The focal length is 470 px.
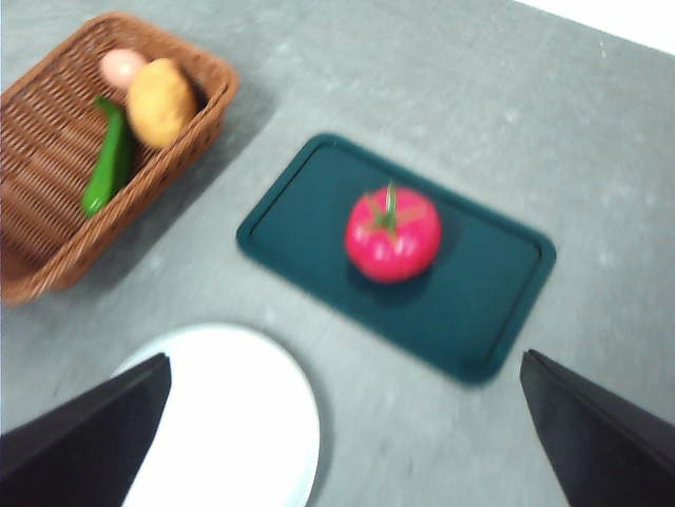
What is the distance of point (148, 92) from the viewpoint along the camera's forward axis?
0.442m

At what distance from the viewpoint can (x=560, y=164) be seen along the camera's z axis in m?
0.475

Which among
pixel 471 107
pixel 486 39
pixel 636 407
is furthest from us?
pixel 486 39

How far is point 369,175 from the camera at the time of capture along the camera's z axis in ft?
1.556

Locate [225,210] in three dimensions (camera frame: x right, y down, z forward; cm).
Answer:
(-11.8, -4.1, 46.6)

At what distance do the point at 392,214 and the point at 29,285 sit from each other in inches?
11.41

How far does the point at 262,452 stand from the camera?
372mm

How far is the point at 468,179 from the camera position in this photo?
1.547 ft

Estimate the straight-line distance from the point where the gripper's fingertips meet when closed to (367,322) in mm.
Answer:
289

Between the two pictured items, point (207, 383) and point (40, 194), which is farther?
point (40, 194)

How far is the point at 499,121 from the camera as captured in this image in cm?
49.9

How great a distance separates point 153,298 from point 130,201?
8.9cm

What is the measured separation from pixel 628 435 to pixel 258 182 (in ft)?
1.414

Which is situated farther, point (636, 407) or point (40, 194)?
point (40, 194)

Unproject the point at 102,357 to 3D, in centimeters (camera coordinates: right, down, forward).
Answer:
(-20.9, 9.0, 41.1)

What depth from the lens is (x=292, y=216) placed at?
457mm

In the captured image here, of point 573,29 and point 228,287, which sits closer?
point 228,287

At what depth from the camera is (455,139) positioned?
0.491 m

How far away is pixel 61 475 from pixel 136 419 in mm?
23

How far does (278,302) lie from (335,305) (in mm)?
52

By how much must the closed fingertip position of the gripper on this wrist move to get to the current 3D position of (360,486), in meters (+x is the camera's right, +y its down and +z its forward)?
(0.010, 0.149, 0.241)

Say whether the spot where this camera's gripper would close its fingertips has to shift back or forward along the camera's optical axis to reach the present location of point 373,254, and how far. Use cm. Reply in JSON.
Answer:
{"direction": "forward", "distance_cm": 25.5}

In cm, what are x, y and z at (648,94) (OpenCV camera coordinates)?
(32.1, -16.7, 50.6)

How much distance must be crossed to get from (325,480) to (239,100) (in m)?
0.387

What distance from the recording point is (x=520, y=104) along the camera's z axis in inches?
19.95

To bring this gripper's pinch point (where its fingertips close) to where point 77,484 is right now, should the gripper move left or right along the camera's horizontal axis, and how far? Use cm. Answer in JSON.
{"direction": "left", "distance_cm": 5.0}

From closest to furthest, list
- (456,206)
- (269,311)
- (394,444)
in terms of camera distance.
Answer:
(394,444), (269,311), (456,206)
